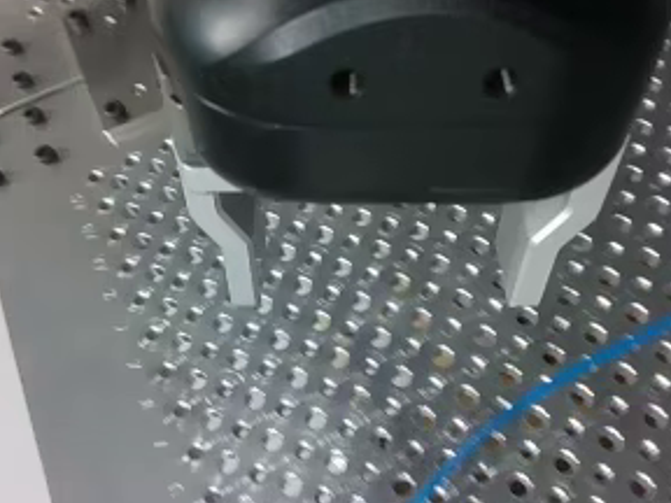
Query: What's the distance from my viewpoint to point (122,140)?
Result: About 37.8 cm.
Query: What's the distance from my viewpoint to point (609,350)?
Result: About 29.5 cm.
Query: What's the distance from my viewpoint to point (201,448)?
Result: About 29.4 cm.
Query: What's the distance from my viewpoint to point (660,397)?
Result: About 28.4 cm.
